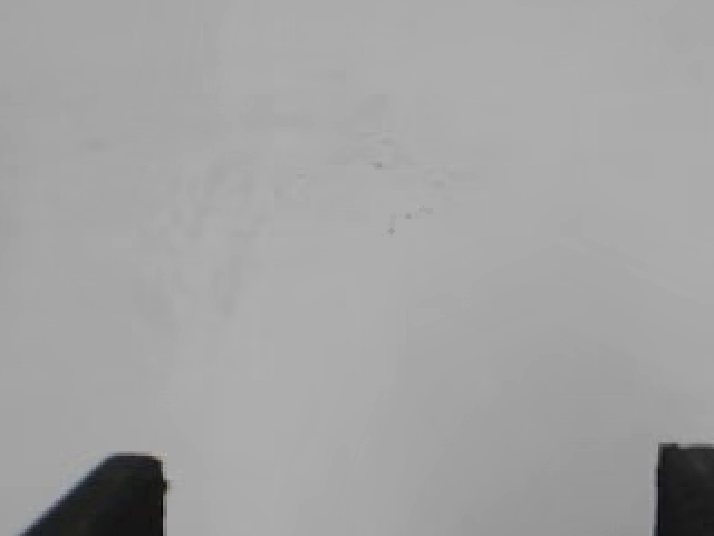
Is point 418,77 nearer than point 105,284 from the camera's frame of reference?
No

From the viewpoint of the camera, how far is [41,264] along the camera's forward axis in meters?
0.451

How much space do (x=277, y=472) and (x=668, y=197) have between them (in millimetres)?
191

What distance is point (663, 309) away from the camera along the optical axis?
0.403 metres

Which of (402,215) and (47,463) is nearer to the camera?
(47,463)

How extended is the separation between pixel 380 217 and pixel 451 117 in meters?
0.064

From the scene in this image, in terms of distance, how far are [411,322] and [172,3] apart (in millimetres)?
230

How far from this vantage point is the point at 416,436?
38.2cm

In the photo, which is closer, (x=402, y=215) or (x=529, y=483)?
(x=529, y=483)

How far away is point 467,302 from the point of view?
41.6cm

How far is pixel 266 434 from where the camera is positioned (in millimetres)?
389

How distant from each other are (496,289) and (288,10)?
0.649 ft

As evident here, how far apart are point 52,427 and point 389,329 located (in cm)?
12.7

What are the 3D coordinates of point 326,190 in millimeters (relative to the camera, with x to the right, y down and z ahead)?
(-12, -32, 460)

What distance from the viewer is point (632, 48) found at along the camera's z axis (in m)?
0.495

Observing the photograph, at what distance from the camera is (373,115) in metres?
0.486

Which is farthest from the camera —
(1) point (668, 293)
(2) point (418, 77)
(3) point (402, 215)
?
(2) point (418, 77)

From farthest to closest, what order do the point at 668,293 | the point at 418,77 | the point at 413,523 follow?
the point at 418,77 > the point at 668,293 > the point at 413,523

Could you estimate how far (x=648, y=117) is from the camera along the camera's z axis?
46.7 cm

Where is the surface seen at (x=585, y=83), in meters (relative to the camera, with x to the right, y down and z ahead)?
(0.101, -0.082, 0.483)

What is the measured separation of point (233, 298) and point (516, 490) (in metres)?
0.136

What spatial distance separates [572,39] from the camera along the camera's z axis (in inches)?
19.77

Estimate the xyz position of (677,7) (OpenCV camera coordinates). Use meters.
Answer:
(0.149, -0.121, 0.508)
